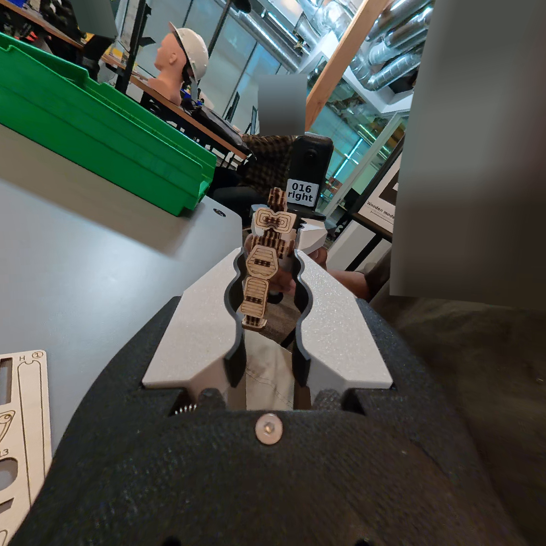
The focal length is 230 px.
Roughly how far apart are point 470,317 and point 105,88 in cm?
69.7

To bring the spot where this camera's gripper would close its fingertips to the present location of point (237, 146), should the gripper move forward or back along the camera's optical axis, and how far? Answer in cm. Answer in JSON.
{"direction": "forward", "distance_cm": 137.4}

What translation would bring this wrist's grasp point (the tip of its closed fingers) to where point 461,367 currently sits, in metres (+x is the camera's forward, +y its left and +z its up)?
(0.042, -0.161, -0.095)

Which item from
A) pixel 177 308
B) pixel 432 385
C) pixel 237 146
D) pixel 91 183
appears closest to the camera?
pixel 432 385

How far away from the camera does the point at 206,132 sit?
4.664 ft

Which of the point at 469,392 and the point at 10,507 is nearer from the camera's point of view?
the point at 10,507

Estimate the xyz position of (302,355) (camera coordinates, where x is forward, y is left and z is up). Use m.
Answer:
(0.071, -0.009, -0.026)

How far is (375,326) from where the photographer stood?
8.0 centimetres

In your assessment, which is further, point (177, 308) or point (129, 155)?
point (129, 155)

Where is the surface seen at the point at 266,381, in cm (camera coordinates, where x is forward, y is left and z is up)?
(31.5, 0.8, -14.9)

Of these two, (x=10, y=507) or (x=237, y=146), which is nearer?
(x=10, y=507)

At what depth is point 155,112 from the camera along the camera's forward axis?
4.772ft

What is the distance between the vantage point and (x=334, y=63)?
7.291 feet

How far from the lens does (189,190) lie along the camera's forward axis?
1.252 feet

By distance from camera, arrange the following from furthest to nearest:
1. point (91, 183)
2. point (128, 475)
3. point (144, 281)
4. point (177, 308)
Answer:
point (91, 183)
point (144, 281)
point (177, 308)
point (128, 475)

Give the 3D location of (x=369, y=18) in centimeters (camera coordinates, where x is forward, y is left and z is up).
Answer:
(210.3, -88.9, 234.0)

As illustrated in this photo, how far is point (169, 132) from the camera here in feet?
1.633

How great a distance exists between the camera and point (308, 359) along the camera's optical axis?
7.0cm

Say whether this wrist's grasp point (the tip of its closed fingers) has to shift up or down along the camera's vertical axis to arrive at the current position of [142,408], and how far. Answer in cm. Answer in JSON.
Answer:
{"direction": "down", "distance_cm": 4.8}

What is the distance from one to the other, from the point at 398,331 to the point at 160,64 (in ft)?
6.028

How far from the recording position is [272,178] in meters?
2.015

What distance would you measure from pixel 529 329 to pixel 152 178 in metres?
0.475

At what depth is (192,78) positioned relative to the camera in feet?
4.565

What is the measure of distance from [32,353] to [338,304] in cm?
18.5

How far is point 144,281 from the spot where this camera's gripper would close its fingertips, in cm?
16.6

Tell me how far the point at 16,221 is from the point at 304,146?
291mm

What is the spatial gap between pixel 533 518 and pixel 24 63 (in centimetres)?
62.6
